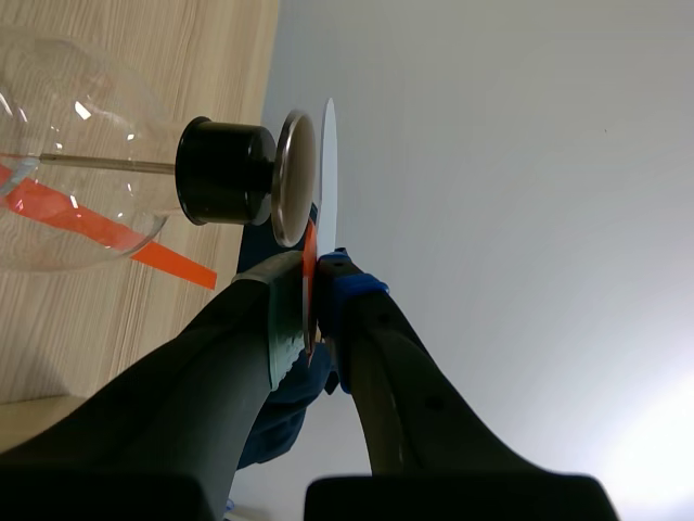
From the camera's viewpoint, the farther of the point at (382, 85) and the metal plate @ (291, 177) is the point at (382, 85).
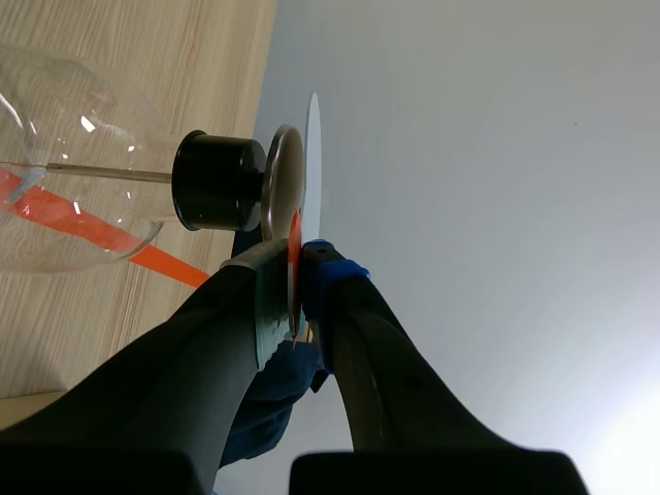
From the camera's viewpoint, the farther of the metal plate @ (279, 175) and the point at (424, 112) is the point at (424, 112).
